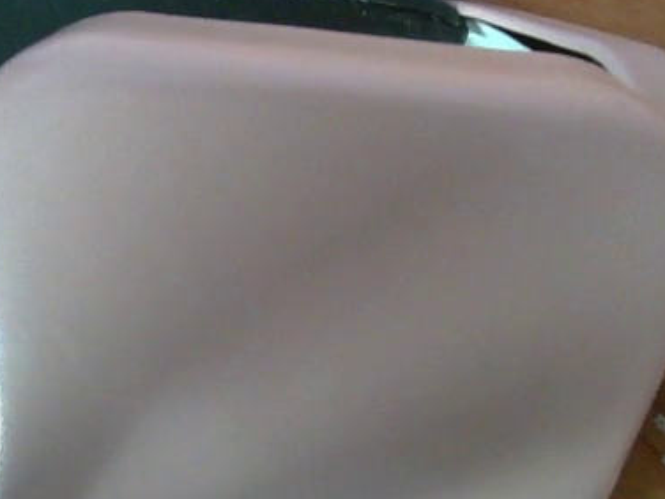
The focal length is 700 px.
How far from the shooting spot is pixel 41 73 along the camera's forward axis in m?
0.060

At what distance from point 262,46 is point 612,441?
2.17 inches

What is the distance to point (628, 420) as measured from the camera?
76 mm

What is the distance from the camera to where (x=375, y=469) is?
0.075 metres

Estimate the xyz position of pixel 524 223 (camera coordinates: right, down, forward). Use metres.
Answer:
(0.018, -0.002, 0.067)

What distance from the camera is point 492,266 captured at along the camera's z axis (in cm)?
6.8

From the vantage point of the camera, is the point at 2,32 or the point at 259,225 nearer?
the point at 259,225

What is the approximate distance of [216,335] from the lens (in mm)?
68

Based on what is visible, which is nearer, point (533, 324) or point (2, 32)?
point (533, 324)

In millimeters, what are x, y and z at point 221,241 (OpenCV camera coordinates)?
(-10, -1, 65)

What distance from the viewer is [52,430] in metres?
0.070

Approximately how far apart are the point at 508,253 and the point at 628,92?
0.060ft

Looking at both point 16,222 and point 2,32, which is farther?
point 2,32

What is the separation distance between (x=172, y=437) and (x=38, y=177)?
0.098 ft

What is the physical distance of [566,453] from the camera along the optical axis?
0.076 meters

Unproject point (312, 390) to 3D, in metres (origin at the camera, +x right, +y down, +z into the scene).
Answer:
(-0.002, 0.015, 0.071)

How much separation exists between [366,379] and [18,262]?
3.6 cm

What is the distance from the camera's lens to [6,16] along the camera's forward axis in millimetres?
90

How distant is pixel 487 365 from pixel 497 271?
0.010m

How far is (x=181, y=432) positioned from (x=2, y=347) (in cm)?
2.0

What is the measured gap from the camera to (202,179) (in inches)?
2.47
